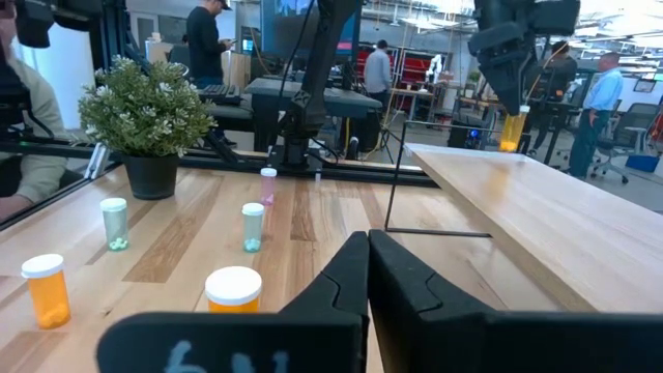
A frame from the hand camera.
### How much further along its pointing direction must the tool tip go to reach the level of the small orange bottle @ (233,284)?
13.2 cm

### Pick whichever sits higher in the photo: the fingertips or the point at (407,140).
the point at (407,140)

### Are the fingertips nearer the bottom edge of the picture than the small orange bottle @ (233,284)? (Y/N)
N

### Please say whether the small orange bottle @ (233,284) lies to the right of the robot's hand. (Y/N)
N

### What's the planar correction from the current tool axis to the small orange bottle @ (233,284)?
left by 9.4 cm and down by 11.2 cm

